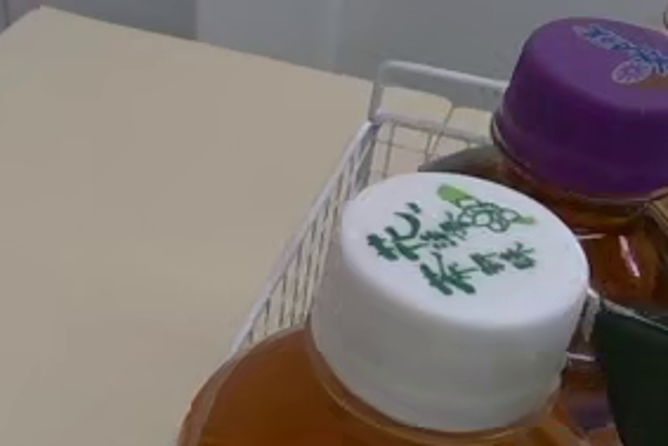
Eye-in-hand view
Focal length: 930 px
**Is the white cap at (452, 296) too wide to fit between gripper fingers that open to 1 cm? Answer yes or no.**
Yes

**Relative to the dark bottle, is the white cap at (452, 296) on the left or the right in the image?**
left

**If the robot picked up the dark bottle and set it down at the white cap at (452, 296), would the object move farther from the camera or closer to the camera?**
closer

